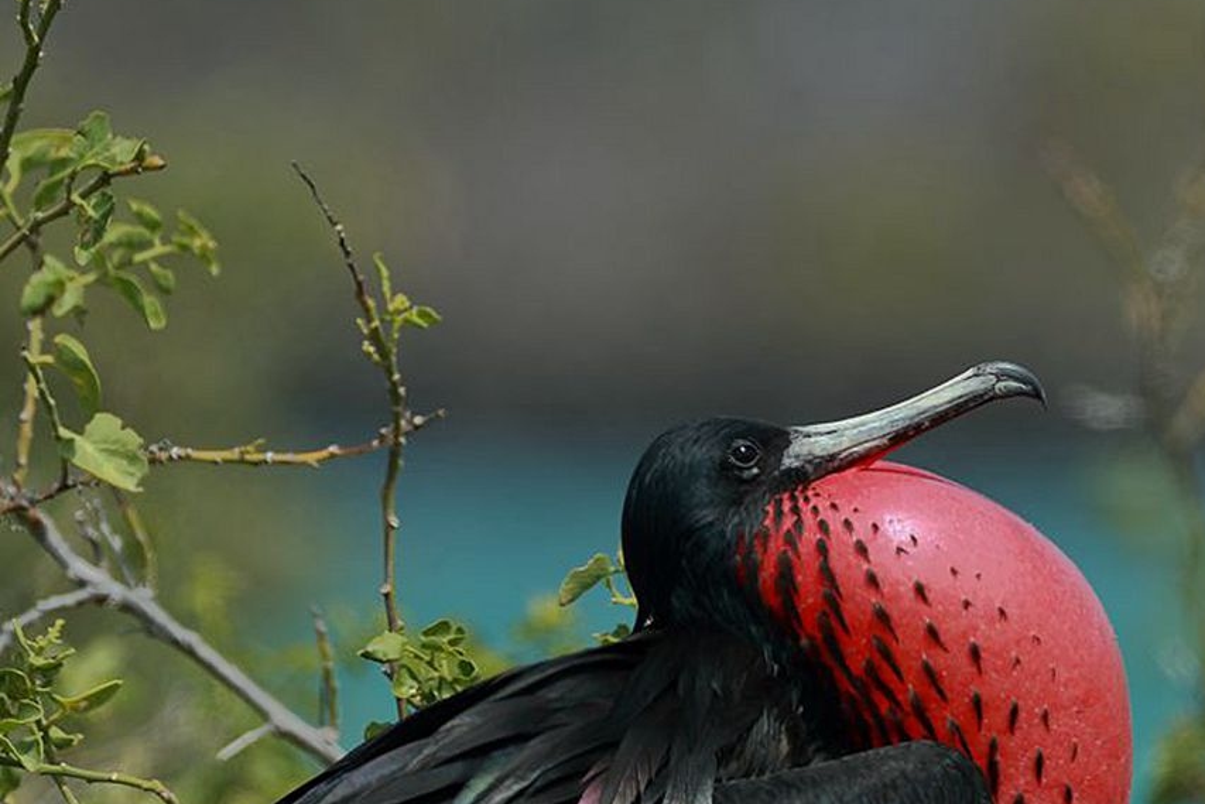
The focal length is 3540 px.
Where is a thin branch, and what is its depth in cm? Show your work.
Location: (397, 399)
Edges: (297, 164), (406, 711)
Span in pixels = √((406 - 297)² + (711 - 164)²) = 558 px
Actual span ≈ 23.0 cm
Distance from the camera = focal length × actual span / span in pixels = 3540 × 23.0 / 558 = 145.9 cm
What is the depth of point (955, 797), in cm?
134.6
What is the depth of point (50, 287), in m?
1.28
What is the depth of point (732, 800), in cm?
136.5
